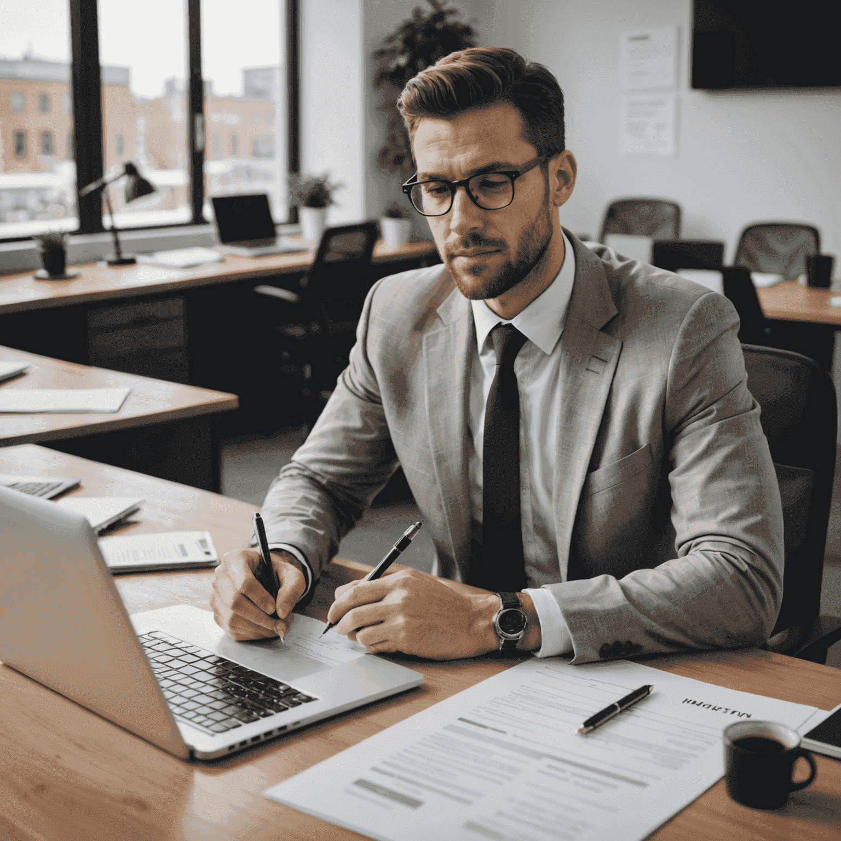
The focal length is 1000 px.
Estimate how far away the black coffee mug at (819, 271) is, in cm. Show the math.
Endpoints: (819, 254), (819, 287)
Actual size ~ 13.7 cm
Apparent size = 287 - 254 = 33 px
Distance = focal length * actual size / apparent size = 1000 * 13.7 / 33 = 415.2 cm
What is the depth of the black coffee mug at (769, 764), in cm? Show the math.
Endpoints: (724, 764), (816, 764)
Actual size ~ 7.7 cm
Apparent size = 816 - 724 = 92 px
Distance = focal length * actual size / apparent size = 1000 * 7.7 / 92 = 83.7 cm
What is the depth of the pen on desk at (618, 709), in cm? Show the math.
Endpoints: (577, 732), (652, 685)
Actual size ~ 8.6 cm
Apparent size = sqrt((652 - 577)**2 + (732 - 685)**2) = 89 px
Distance = focal length * actual size / apparent size = 1000 * 8.6 / 89 = 96.6 cm
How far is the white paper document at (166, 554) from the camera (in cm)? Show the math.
Endpoints: (103, 555), (215, 548)
Actual size ~ 16.2 cm
Apparent size = sqrt((215 - 103)**2 + (555 - 548)**2) = 112 px
Distance = focal length * actual size / apparent size = 1000 * 16.2 / 112 = 144.6 cm
